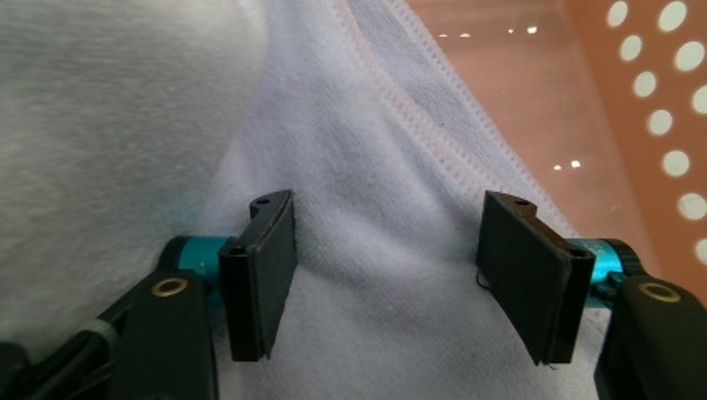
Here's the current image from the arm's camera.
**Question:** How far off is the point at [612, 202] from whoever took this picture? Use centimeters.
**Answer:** It's about 14.0 centimeters away.

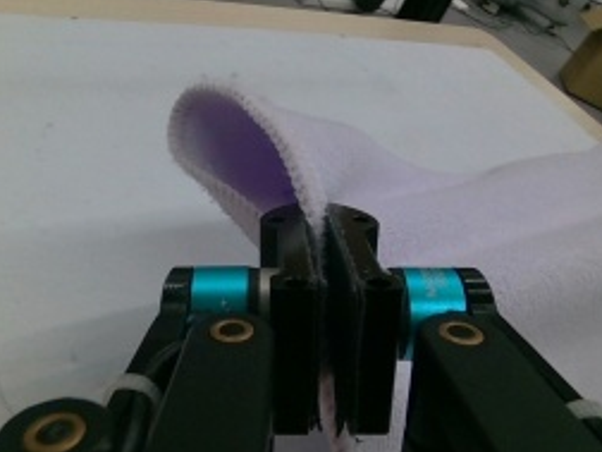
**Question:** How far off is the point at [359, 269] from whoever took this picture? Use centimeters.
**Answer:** It's about 8.5 centimeters away.

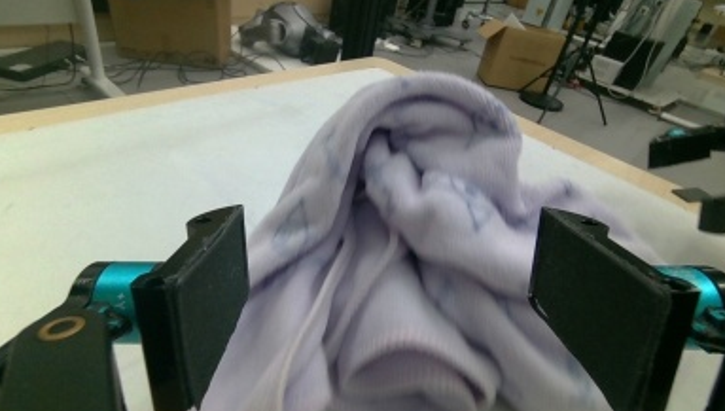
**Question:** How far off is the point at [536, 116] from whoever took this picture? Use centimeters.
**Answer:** It's about 238.6 centimeters away.

